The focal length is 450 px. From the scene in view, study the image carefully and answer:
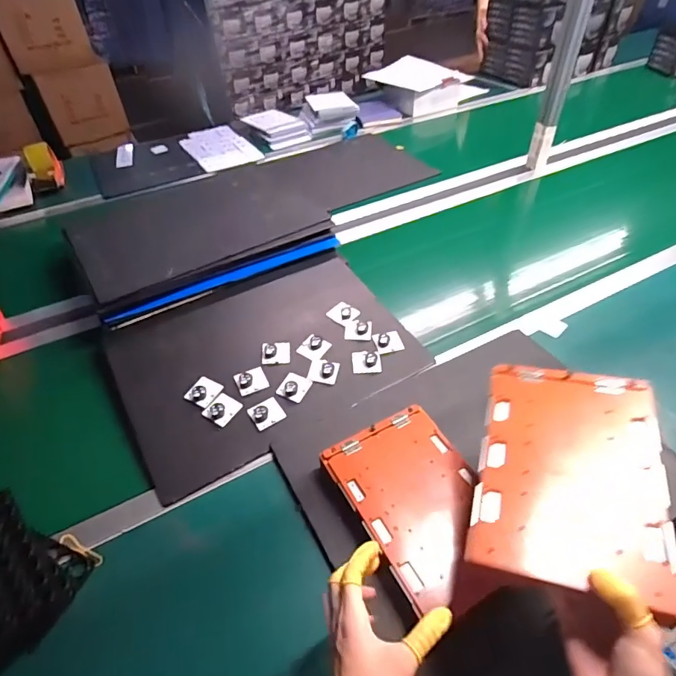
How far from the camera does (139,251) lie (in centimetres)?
96.4

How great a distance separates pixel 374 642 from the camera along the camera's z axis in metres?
0.38

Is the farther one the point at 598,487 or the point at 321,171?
the point at 321,171

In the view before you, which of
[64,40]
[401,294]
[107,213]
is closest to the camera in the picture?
[107,213]

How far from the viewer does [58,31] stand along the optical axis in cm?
189.8

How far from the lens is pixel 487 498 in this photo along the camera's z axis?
17.96 inches

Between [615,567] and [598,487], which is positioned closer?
[615,567]

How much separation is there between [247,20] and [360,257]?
4.596ft

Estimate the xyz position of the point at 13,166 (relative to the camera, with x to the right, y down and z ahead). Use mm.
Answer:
(-879, -464, 1231)

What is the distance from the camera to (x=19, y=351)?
86.3 cm

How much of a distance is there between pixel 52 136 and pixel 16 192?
1.19 meters

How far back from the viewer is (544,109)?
1.16 meters

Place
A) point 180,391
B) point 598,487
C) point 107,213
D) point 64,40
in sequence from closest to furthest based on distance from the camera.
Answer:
point 598,487
point 180,391
point 107,213
point 64,40

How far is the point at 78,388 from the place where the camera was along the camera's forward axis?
864mm

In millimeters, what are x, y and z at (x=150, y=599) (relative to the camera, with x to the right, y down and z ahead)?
(-240, 334, 580)

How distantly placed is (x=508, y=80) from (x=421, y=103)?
0.47 metres

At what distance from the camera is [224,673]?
1.847ft

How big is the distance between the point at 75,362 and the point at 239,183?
557 mm

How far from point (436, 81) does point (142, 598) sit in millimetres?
1560

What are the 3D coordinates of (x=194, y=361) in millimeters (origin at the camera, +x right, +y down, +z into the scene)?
(-252, 41, 798)

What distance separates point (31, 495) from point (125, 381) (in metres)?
0.32

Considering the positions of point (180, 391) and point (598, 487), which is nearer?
point (598, 487)

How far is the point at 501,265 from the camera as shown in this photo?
1332 mm
